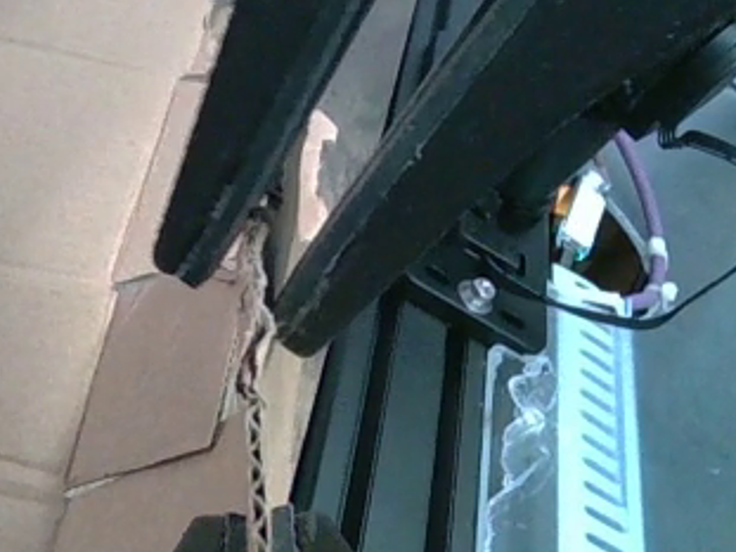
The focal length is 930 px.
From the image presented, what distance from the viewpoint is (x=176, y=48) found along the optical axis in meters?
0.314

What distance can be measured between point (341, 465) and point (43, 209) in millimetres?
122

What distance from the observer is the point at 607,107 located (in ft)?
1.184

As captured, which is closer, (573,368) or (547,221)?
(573,368)

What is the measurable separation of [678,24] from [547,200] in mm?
340

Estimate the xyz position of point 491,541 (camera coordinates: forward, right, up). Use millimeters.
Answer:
(305, 38, -84)

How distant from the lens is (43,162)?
249 mm

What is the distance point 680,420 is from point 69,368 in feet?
0.917

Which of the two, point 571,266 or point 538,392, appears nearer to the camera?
point 538,392

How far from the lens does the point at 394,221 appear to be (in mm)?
86

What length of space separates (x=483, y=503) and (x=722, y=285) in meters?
0.244

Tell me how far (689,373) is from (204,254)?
0.376m

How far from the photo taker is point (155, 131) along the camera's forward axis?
27.7 cm

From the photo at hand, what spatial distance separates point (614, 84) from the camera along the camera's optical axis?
0.078m

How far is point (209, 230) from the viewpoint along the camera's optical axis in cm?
9.1

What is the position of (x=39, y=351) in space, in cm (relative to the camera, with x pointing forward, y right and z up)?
(21.1, -7.7, -1.8)

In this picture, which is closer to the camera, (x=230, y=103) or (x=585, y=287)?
(x=230, y=103)

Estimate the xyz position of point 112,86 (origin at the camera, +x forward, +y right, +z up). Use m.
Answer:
(0.284, -0.081, 0.060)

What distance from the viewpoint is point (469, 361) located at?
353mm

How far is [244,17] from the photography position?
3.15 inches

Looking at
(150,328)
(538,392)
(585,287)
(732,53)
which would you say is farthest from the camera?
(585,287)

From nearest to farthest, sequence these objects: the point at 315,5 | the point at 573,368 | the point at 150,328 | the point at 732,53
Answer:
the point at 315,5 → the point at 150,328 → the point at 732,53 → the point at 573,368
